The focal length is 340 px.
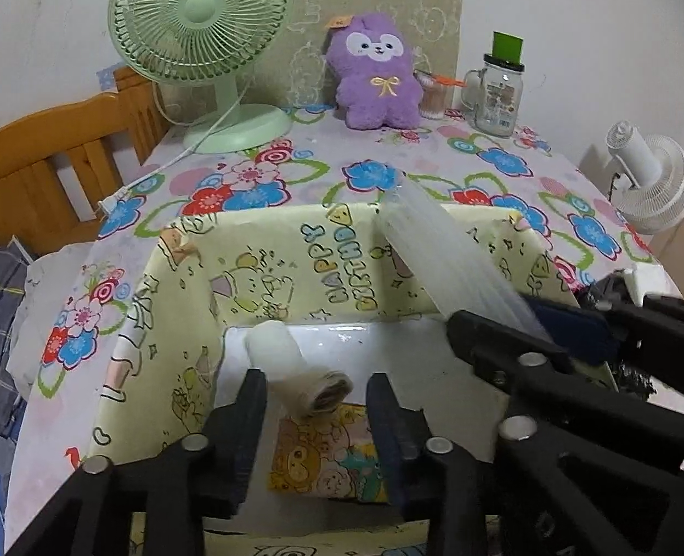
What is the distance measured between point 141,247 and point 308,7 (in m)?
0.476

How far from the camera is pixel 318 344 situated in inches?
8.28

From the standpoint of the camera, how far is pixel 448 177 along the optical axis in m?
0.387

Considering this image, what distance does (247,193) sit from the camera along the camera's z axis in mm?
352

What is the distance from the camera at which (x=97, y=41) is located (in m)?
0.368

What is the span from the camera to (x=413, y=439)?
0.074 meters

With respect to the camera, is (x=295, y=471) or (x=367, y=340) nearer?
(x=295, y=471)

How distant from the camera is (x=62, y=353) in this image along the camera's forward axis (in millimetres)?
200

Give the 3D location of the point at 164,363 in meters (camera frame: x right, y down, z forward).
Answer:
(-0.076, 0.036, 0.127)

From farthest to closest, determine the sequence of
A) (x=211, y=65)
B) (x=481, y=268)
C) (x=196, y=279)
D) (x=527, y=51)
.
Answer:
(x=527, y=51), (x=211, y=65), (x=196, y=279), (x=481, y=268)

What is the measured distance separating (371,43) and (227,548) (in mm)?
572

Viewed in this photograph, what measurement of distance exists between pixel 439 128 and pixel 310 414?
50.2 centimetres

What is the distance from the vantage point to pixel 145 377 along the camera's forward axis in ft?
0.366

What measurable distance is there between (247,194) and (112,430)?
0.991 ft

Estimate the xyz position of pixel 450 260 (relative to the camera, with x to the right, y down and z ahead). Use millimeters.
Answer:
(43, -7, 130)

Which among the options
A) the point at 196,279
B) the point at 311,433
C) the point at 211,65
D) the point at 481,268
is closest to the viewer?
the point at 481,268

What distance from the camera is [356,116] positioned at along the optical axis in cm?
46.7

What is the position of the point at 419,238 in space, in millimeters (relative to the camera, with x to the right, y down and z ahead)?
(33, -17, 141)

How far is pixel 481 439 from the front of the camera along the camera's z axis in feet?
0.552

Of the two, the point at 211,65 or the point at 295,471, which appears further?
the point at 211,65

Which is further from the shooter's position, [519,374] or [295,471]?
[295,471]

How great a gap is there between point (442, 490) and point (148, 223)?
0.361 metres

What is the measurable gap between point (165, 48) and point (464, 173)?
388mm
